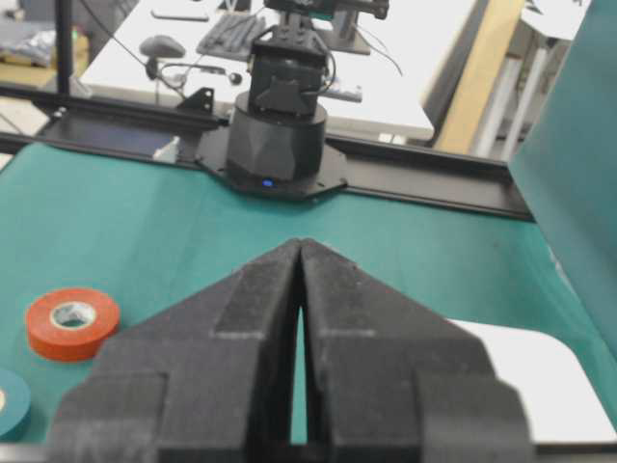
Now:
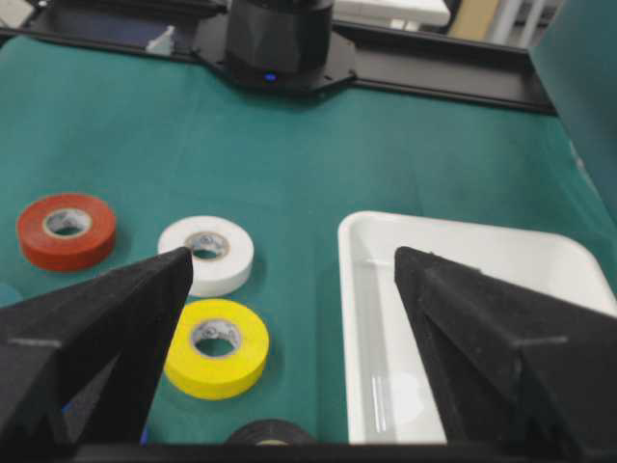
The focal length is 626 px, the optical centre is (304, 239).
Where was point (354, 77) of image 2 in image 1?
[345, 185]
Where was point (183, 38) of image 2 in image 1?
[187, 147]
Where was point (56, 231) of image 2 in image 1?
[62, 322]
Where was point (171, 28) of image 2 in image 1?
[176, 138]
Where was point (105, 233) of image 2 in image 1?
[109, 325]
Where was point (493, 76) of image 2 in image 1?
[474, 185]
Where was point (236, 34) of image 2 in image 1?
[237, 144]
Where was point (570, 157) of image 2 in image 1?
[549, 260]
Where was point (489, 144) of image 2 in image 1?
[472, 247]
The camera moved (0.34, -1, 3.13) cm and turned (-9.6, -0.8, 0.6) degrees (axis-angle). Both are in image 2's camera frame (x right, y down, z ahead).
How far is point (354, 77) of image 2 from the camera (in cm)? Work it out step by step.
In image 1: (345, 185)
Lens distortion: small
Without the rotation = (345, 185) rotated by (9.6, 0.8, -0.6) degrees = (354, 76)
Disparity in y = 76 − 77 = -1 px, too small to triangulate
Estimated depth ≈ 75.9 cm
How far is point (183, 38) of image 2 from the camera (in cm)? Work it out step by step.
In image 1: (187, 147)
Lens distortion: small
Without the rotation = (187, 147) rotated by (9.6, 0.8, -0.6) degrees = (190, 38)
Disparity in x = 190 − 183 = 7 px, too small to triangulate
Estimated depth ≈ 78.3 cm
